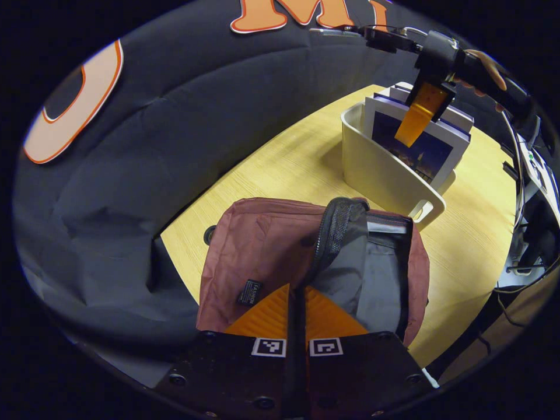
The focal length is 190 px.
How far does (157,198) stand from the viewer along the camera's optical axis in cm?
37.1

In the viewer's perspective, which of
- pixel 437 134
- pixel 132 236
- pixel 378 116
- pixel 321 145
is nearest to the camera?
pixel 437 134

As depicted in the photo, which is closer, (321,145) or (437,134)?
(437,134)

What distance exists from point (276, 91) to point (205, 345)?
1.596 ft

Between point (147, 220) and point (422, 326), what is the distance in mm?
700

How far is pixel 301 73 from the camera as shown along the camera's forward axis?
0.342 meters

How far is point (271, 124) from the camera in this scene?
0.471 meters

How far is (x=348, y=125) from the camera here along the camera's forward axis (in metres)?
0.270

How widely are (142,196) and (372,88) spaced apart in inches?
37.10

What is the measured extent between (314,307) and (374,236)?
10.54 inches

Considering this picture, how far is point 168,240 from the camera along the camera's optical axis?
1.623 ft

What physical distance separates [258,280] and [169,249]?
376 mm

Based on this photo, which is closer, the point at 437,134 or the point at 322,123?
the point at 437,134

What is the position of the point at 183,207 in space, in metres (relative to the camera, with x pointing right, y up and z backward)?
(-0.303, 0.011, -0.530)

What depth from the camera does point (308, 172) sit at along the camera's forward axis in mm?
474

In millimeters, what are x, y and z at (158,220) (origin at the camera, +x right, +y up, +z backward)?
(-333, -31, -435)

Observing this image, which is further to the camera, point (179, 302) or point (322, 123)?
point (322, 123)

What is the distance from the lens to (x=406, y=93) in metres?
0.213

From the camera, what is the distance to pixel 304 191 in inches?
17.80

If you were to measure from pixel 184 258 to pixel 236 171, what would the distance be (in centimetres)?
31.9

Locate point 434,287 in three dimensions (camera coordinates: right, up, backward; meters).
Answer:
(0.323, -0.183, -0.257)

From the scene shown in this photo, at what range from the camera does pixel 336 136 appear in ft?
1.664

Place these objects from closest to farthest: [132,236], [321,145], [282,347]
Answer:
[282,347] < [132,236] < [321,145]
